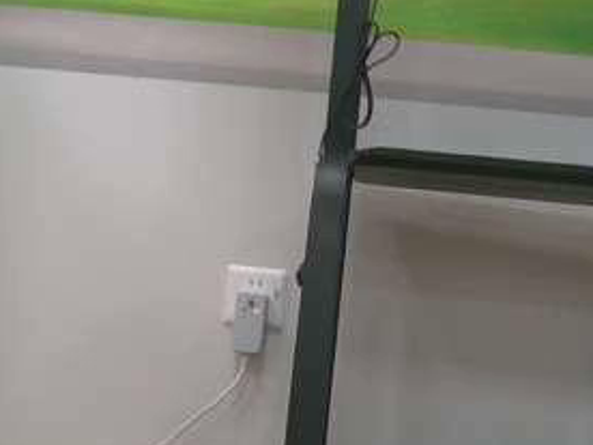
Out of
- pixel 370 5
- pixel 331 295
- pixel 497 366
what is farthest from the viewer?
pixel 497 366

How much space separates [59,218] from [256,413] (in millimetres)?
404

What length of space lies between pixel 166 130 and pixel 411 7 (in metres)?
0.39

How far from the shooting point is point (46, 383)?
1.24 m

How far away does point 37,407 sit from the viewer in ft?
4.05

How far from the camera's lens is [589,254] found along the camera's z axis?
1.20 m

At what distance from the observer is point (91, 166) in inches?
48.73

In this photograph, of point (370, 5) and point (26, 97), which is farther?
point (26, 97)

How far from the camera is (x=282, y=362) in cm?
120.9

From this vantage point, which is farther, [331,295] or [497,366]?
[497,366]

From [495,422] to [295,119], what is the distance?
525 millimetres

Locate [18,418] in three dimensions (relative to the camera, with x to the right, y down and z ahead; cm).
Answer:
(-41.2, 29.1, 123.7)

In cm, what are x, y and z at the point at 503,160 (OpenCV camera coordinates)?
(22.4, -6.6, 91.1)

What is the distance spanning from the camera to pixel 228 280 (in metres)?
1.22

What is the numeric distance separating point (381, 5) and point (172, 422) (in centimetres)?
67.2

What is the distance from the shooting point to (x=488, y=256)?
1.20 meters

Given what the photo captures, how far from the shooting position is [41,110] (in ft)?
4.08

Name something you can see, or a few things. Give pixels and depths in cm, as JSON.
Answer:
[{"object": "TV stand", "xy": [531, 366], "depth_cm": 119.7}, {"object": "white wall socket", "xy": [250, 282], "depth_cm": 121.4}]
